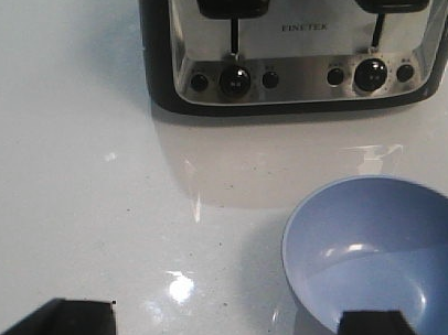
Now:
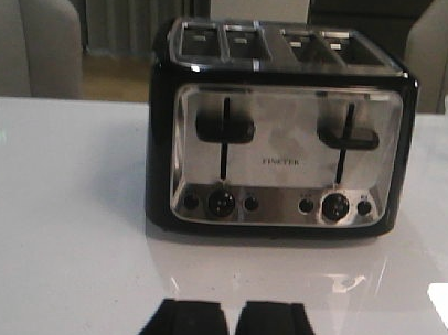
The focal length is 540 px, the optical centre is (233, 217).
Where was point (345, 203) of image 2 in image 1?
[383, 69]
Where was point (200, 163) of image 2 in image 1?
[206, 37]
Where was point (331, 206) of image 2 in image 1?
[366, 75]
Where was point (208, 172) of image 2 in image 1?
[216, 46]
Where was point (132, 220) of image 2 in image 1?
[135, 98]
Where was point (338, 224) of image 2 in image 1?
[373, 94]
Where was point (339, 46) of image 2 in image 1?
out of view
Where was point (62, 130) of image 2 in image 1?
out of view
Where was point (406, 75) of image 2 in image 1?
out of view
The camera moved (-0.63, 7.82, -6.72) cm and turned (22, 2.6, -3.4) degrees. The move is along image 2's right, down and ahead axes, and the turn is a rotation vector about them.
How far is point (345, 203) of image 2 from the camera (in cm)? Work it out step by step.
Same point in image 1: (383, 69)
Lens distortion: small
Without the rotation = (383, 69) rotated by (-22, -2.6, 3.4) degrees = (355, 289)
Shift in y = 289 − 203 = 86 px
Pixels from centre = 289 − 217 = 72 px
Depth = (focal length × move down − pixels from centre × move ahead) ÷ shift = (540 × 7.82 − 72 × (-6.72)) ÷ 86 = (4222.8 − (-483.84)) ÷ 86 = 4706.64 ÷ 86 = 54.7 cm
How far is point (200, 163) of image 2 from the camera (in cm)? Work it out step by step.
Same point in image 1: (206, 37)
Lens distortion: small
Without the rotation = (206, 37) rotated by (-22, -2.6, 3.4) degrees = (187, 248)
Shift in y = 248 − 163 = 85 px
Pixels from centre = 248 − 217 = 31 px
Depth = (focal length × move down − pixels from centre × move ahead) ÷ shift = (540 × 7.82 − 31 × (-6.72)) ÷ 85 = (4222.8 − (-208.32)) ÷ 85 = 4431.12 ÷ 85 = 52.1 cm
